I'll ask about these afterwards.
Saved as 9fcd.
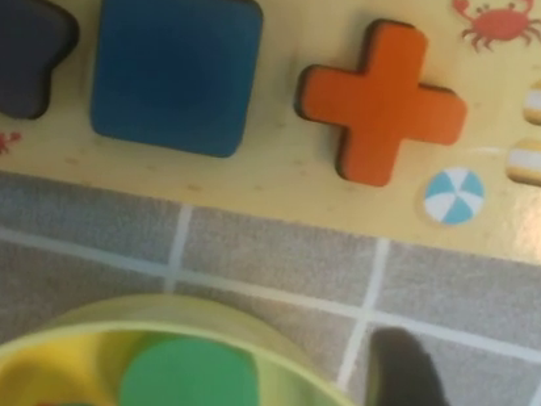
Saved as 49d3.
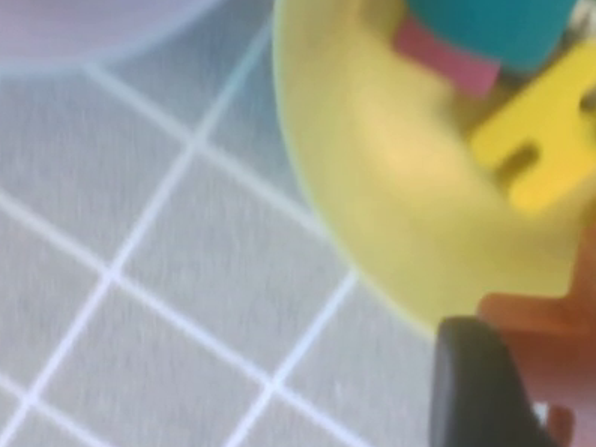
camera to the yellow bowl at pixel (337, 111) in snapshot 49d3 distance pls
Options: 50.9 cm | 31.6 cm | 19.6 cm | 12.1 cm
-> 19.6 cm
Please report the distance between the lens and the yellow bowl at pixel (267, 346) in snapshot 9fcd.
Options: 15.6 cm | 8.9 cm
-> 15.6 cm
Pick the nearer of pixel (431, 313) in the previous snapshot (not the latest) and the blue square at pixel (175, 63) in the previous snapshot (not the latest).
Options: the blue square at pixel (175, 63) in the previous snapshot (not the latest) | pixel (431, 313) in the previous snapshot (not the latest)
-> the blue square at pixel (175, 63) in the previous snapshot (not the latest)
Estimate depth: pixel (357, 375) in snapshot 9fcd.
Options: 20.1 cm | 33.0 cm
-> 20.1 cm
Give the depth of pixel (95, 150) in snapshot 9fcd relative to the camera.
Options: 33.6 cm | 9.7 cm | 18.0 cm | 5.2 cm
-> 18.0 cm
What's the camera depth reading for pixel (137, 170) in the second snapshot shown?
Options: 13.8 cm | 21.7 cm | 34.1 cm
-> 21.7 cm
